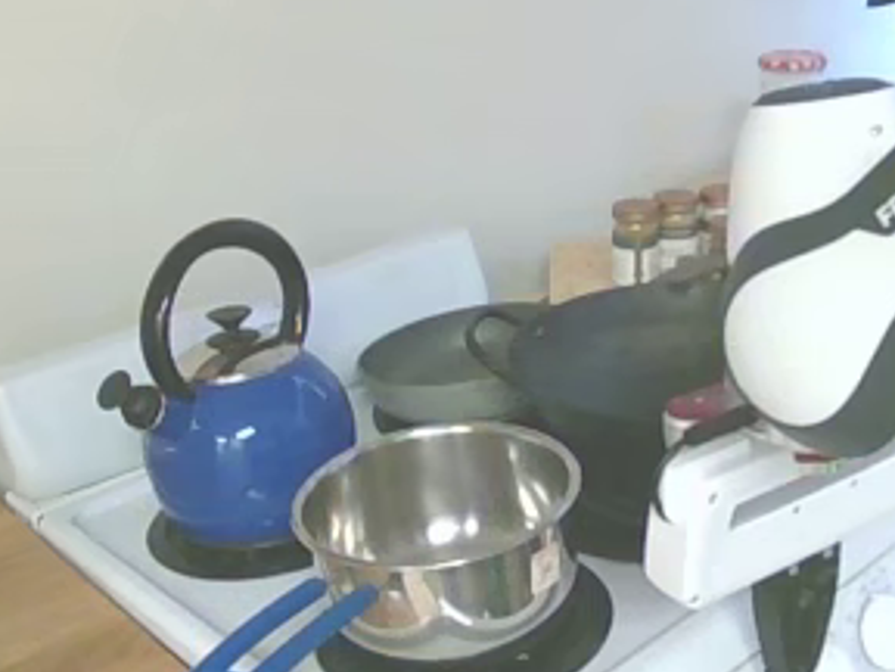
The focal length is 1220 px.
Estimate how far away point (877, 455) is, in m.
0.674
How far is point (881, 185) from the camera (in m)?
0.443
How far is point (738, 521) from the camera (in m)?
0.623
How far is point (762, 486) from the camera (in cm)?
62.3
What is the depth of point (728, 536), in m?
0.619
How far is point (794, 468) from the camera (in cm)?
63.2
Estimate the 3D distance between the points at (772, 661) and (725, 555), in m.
0.128
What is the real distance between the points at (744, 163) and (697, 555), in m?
0.195
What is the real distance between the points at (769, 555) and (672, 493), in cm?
7.5
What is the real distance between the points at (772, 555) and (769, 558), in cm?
0.2
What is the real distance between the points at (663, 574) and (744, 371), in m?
0.166
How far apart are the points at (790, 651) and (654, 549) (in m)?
0.127
